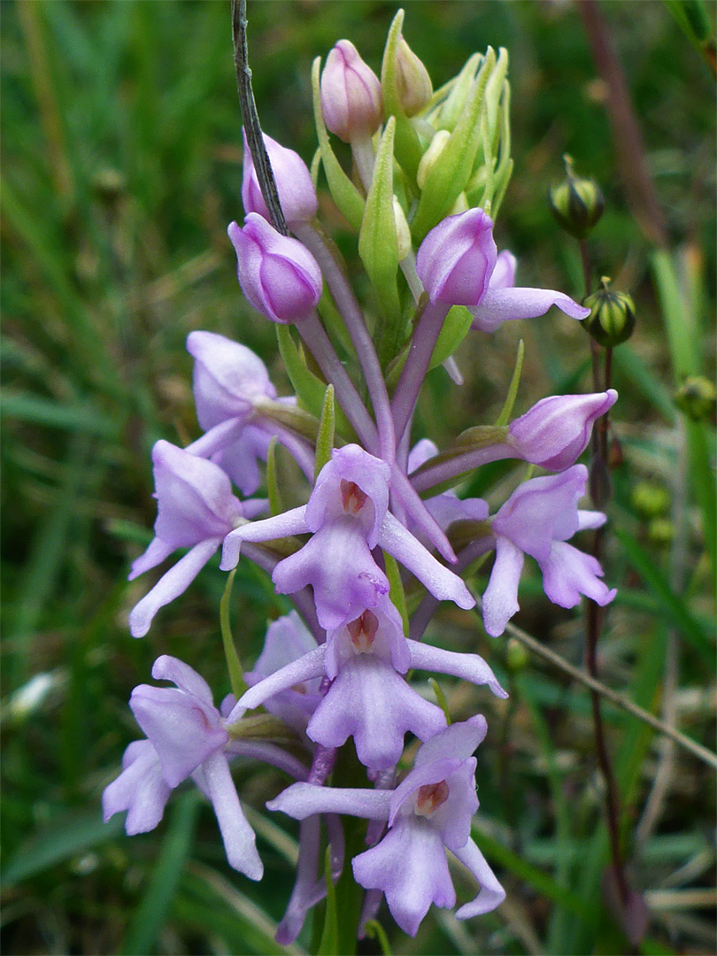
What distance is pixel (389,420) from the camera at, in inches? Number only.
2.5
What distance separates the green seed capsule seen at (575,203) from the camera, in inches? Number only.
3.0
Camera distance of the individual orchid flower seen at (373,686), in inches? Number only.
2.4
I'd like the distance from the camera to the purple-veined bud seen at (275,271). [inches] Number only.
2.4
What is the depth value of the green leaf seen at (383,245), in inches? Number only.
2.5
